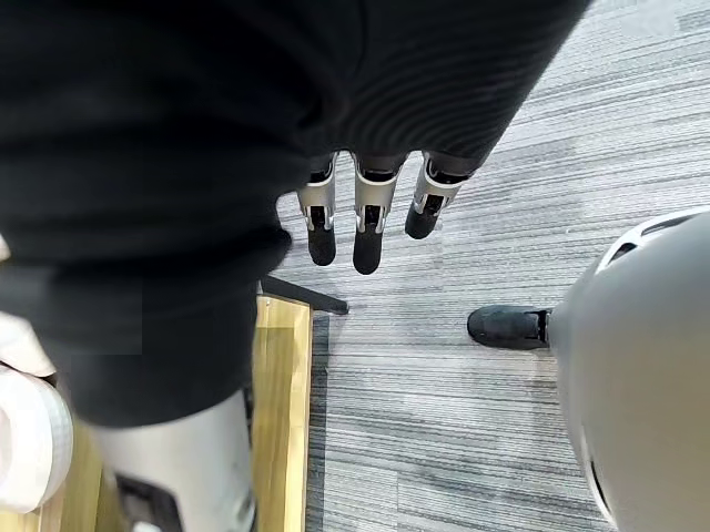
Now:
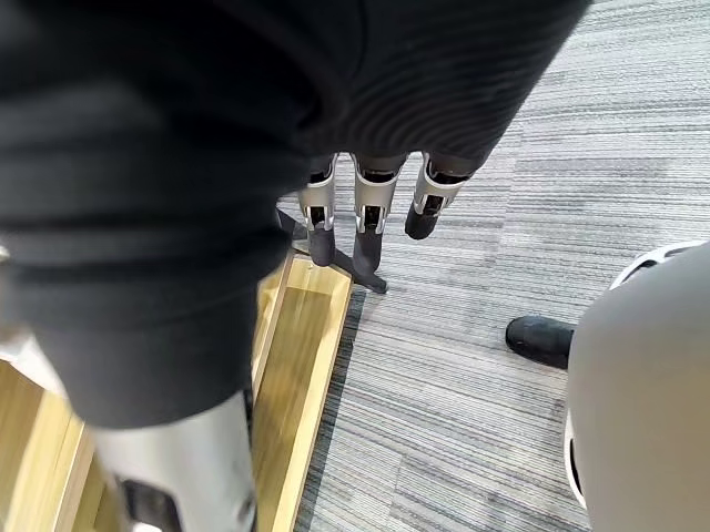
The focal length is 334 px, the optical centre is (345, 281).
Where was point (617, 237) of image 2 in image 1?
[545, 217]
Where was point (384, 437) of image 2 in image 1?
[376, 458]
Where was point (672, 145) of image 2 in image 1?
[575, 125]
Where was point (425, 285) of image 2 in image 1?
[383, 297]
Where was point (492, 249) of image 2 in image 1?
[437, 251]
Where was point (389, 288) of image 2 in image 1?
[350, 307]
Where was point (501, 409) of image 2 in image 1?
[481, 402]
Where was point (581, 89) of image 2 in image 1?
hidden
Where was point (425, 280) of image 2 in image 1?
[382, 293]
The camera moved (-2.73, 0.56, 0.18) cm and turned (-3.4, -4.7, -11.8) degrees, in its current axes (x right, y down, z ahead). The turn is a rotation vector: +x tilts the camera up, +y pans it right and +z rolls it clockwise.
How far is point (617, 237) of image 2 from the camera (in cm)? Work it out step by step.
In image 1: (545, 217)
Lens distortion: small
Without the rotation = (545, 217) rotated by (3.4, 4.7, 11.8) degrees = (598, 240)
Shift in x = 598 - 617 = -19 px
Pixels from centre = 598 - 345 = 253 px
Depth = (focal length · move right - pixels from centre · move ahead) / shift = (334 · (-2.73) - 253 · 0.18) / (-19) = (-911.82 - 45.54) / (-19) = -957.36 / (-19) = 50.4 cm
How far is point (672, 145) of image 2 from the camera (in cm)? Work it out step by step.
In image 1: (575, 125)
Lens distortion: too large to triangulate
Depth by eye ≈ 48.5 cm
